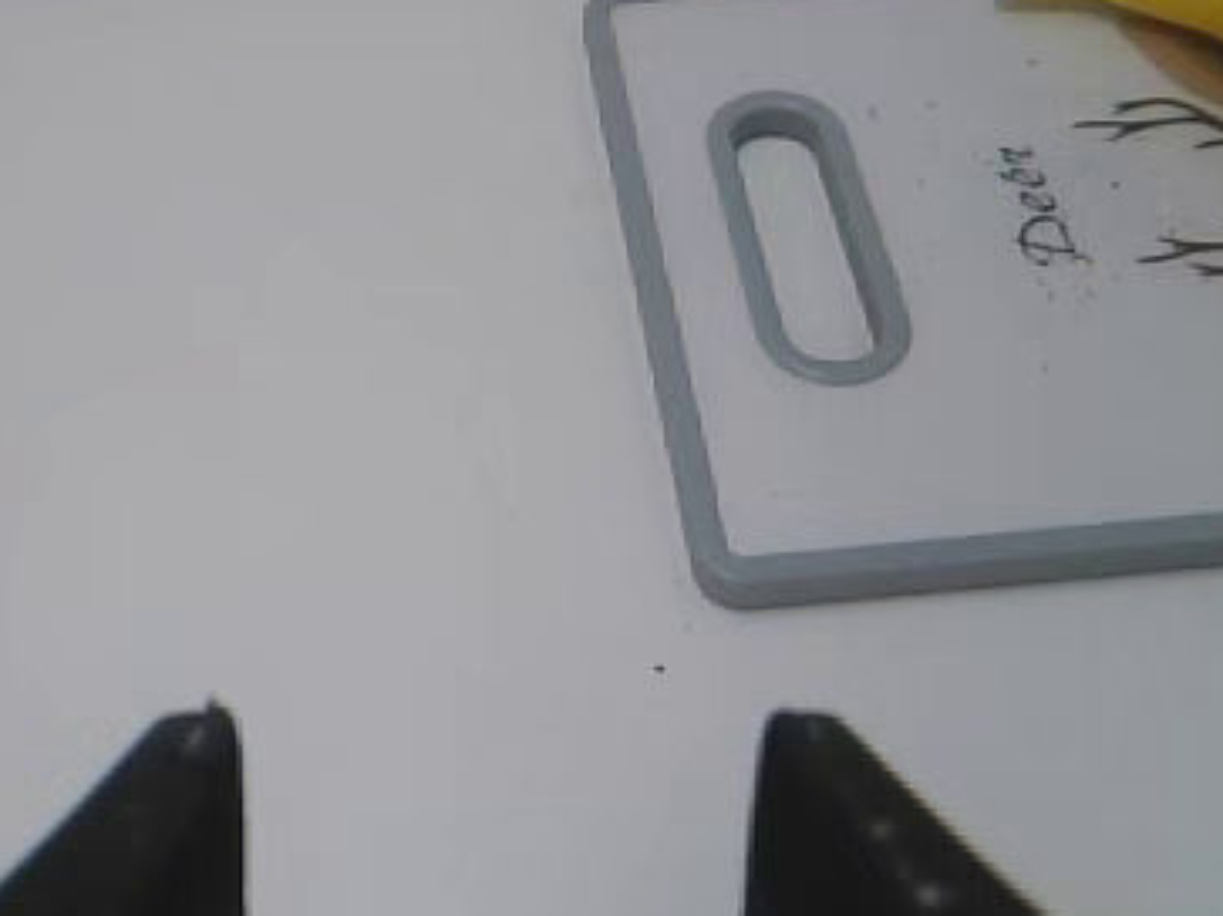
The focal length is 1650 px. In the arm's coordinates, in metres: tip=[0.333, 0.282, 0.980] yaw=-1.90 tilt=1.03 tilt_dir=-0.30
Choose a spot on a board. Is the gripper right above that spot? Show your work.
Board: pixel (729, 452)
Going straight down, the gripper lands: below the picture
Error right in the picture ≈ 0.055 m
Error up in the picture ≈ 0.195 m
Picture right, in the arm's axes = (cos(yaw), sin(yaw)) = (cos(-1.90), sin(-1.90)) = (-0.323, -0.946)
Picture up, in the arm's axes = (-sin(yaw), cos(yaw)) = (0.946, -0.323)
Move = error right × picture right + error up × picture up = 0.055 × (-0.323, -0.946) + 0.195 × (0.946, -0.323) = (0.167, -0.115) m
Goal = tip + move = (0.333, 0.282) + (0.167, -0.115) = (0.500, 0.167) m
Length of the move = √(0.167² + (-0.115)²) = 0.203 m
Lined up (within 0.02 m)? 0.203 ≥ 0.02, so no
